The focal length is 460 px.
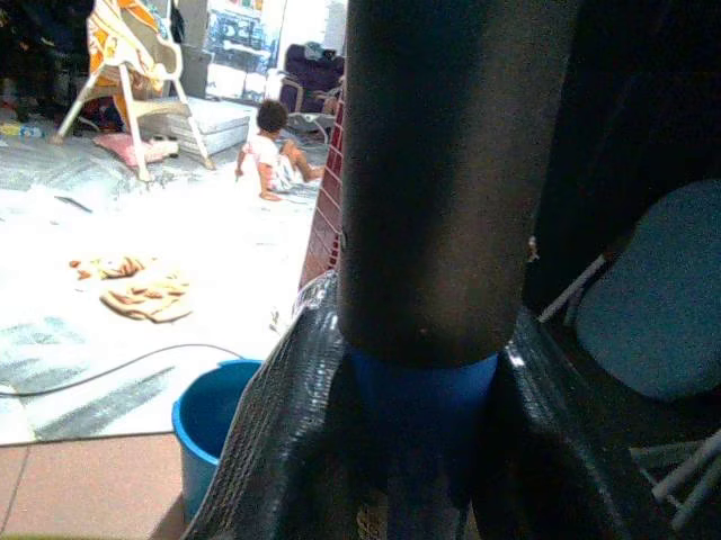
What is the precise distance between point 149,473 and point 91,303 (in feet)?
2.006

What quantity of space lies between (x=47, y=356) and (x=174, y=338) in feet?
0.948

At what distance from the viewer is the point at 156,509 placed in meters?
0.859

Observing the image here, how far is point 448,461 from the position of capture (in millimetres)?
66

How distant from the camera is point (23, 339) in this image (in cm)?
113.6

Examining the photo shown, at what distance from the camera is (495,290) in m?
0.057

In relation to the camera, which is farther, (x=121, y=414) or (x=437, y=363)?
(x=121, y=414)

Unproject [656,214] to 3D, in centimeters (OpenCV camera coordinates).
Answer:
(59.7, -10.2, 92.4)

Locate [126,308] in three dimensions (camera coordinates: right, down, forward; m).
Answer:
(-0.665, 0.126, 1.307)

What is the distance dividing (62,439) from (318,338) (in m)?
1.111

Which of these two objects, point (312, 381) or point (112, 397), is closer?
point (312, 381)

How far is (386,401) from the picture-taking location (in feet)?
0.201

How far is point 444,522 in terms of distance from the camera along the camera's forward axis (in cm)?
7.5

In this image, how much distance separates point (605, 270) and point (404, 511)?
107.4 centimetres

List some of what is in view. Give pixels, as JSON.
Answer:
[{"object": "person", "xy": [270, 152]}, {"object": "broom handle", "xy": [434, 169]}]

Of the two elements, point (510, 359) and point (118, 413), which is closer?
point (510, 359)

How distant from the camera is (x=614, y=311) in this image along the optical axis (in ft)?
3.019

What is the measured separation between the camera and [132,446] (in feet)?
3.146
